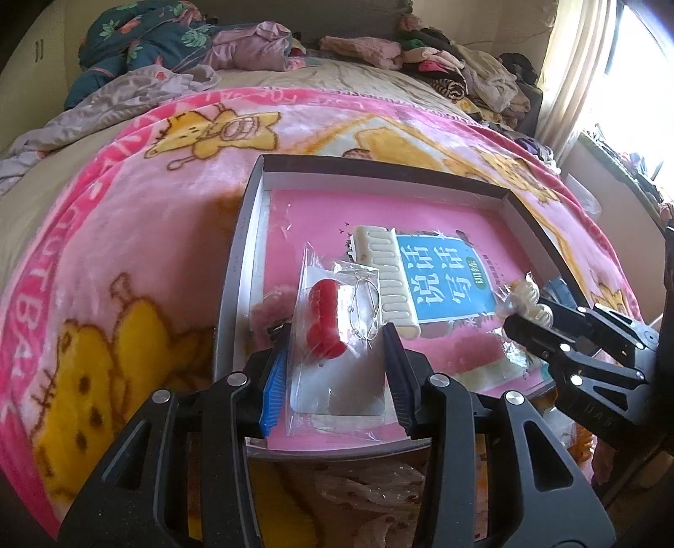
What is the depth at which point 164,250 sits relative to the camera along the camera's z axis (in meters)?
0.170

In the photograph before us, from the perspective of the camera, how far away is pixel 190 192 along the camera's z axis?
0.219 m

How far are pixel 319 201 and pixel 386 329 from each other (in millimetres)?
156

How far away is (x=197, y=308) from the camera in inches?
5.95

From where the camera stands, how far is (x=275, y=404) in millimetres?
78

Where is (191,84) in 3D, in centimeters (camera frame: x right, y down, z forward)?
(-41.6, -53.1, 52.0)

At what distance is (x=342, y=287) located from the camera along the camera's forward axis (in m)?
0.119

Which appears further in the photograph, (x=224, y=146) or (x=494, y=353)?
(x=224, y=146)

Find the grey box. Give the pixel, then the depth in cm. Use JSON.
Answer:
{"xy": [240, 261], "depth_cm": 15.1}

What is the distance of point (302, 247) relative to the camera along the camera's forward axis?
0.646 feet

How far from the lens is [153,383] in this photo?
0.372 feet

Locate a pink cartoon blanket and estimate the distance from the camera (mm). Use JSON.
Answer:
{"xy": [127, 253], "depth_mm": 161}

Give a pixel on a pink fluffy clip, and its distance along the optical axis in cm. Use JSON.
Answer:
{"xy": [270, 308], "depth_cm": 13.6}

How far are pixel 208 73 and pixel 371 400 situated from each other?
3.132 ft

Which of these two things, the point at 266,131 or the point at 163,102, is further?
the point at 163,102

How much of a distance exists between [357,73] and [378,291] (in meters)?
1.129

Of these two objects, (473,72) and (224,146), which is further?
(473,72)

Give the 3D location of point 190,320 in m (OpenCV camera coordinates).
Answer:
(-0.093, 0.033, 0.145)

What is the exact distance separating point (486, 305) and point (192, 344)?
21.9 centimetres

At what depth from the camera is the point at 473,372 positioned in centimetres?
15.0
